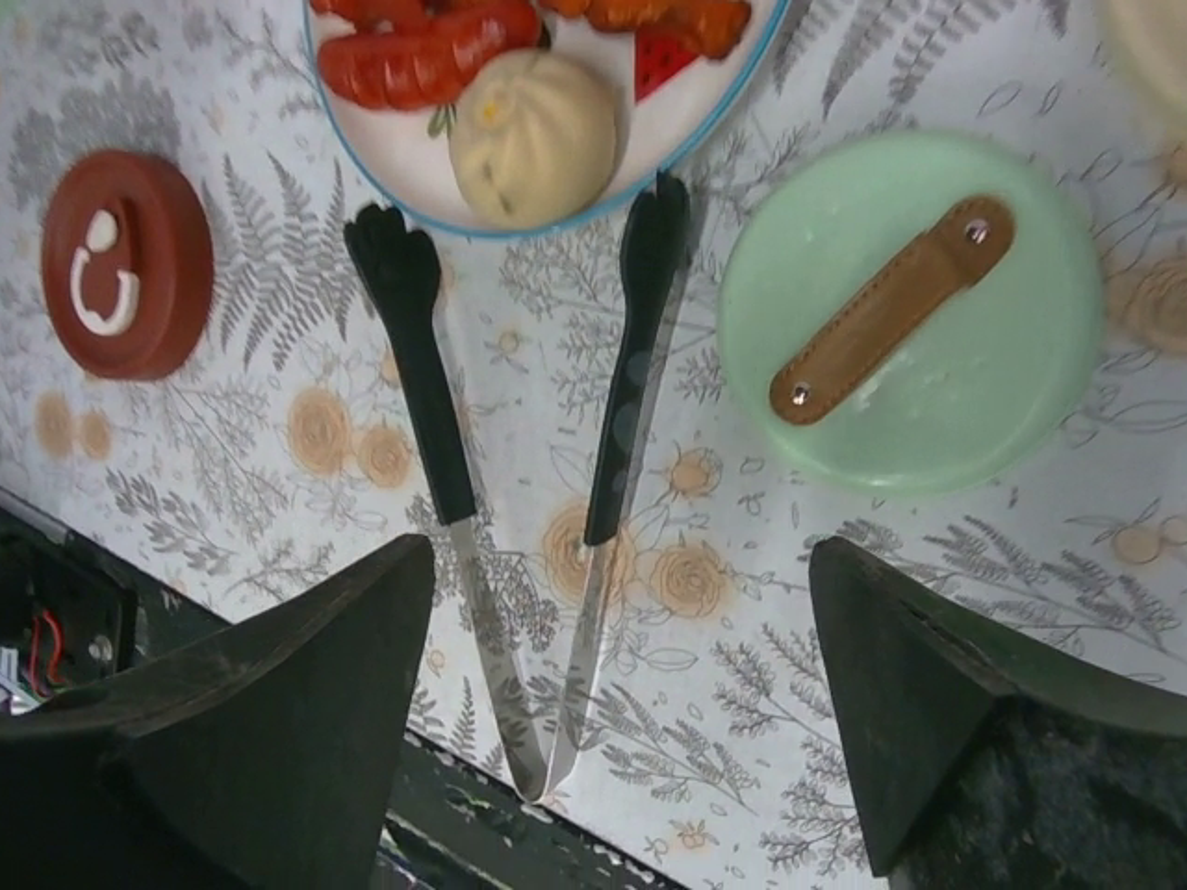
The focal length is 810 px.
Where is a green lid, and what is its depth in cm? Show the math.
Location: (974, 388)
Edge pixels: (769, 436), (1056, 190)
Size in pixels = √((1056 − 769)² + (436 − 190)²) = 378 px
Actual size ≈ 10.1 cm
Distance = focal length × actual size ÷ size in pixels = 810 × 10.1 ÷ 378 = 21.6 cm
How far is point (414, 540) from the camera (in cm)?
13.9
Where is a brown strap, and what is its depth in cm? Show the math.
Location: (948, 258)
Edge pixels: (774, 410), (1006, 208)
Size in pixels = √((1006 − 774)² + (410 − 208)²) = 308 px
Actual size ≈ 8.2 cm
Distance = focal length × actual size ÷ size in pixels = 810 × 8.2 ÷ 308 = 21.6 cm
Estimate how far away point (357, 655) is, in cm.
10.8
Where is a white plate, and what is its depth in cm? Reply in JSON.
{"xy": [401, 156], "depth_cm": 31.4}
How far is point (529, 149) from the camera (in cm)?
25.2
